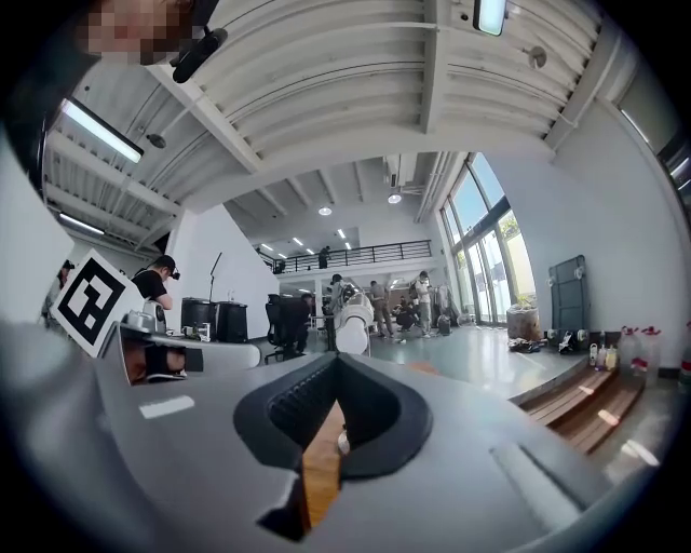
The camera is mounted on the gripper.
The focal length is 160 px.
lens-to-spot at pixel (x=398, y=251) distance (meters)	6.9
camera depth of the spot at pixel (x=446, y=192) (meters)	4.9
range to the spot at pixel (x=482, y=309) (meters)	4.0
d(the spot at pixel (x=278, y=146), the spot at pixel (x=482, y=309)) (meters)	6.1
the spot at pixel (x=278, y=146) z-depth (meters)	1.5
nearer of the spot at pixel (x=462, y=360) and the spot at pixel (x=416, y=187)	spot at pixel (x=462, y=360)
Distance (the spot at pixel (x=252, y=184), the spot at pixel (x=462, y=360)) (meters)	3.9
